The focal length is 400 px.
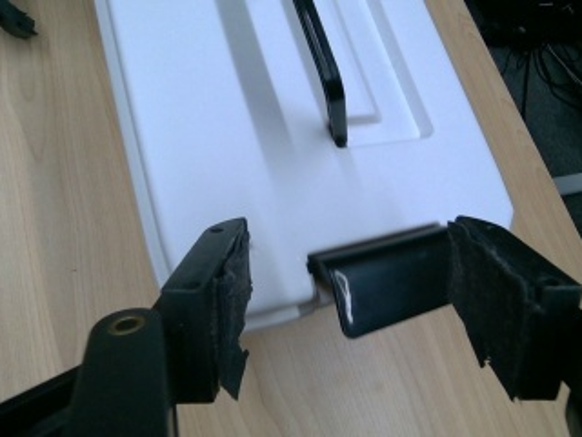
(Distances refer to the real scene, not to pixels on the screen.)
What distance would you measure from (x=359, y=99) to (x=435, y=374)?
0.233m

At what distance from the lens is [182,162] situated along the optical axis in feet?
0.502

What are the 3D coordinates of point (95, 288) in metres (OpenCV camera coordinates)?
(-0.129, 0.046, 0.269)

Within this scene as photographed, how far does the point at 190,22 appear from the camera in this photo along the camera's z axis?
0.587 ft

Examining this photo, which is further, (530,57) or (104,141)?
(530,57)

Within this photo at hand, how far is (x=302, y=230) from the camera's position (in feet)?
0.537

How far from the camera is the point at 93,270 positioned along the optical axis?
0.273m

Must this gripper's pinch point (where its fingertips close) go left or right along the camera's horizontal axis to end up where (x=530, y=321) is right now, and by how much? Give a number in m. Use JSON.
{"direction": "right", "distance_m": 0.026}

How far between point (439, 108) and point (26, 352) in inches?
11.11

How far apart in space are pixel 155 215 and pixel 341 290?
0.237ft

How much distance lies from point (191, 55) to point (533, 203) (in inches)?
15.32

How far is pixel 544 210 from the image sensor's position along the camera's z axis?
411 mm

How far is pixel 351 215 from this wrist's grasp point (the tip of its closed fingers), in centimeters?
6.2

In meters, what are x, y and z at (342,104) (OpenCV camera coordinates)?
(0.022, -0.047, 0.161)

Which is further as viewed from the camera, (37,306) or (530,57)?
(530,57)

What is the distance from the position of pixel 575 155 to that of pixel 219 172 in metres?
1.719

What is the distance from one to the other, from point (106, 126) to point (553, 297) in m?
0.318

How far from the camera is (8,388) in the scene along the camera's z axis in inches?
9.45

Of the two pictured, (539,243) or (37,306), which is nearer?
(37,306)

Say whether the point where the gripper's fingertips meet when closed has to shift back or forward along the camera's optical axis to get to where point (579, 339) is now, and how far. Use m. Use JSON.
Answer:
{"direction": "back", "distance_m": 0.046}

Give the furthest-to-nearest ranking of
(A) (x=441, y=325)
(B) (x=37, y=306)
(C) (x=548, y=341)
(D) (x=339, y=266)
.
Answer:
(A) (x=441, y=325) > (B) (x=37, y=306) > (D) (x=339, y=266) > (C) (x=548, y=341)

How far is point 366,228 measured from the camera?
0.172m

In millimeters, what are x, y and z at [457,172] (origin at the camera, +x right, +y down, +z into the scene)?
(87, -24, 201)

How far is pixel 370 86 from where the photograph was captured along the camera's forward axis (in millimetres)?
208

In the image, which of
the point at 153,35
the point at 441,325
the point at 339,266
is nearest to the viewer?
the point at 339,266

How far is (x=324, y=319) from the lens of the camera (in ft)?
0.996

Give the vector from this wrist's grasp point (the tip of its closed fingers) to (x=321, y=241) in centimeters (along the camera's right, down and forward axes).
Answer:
(-0.3, 0.3, 5.3)
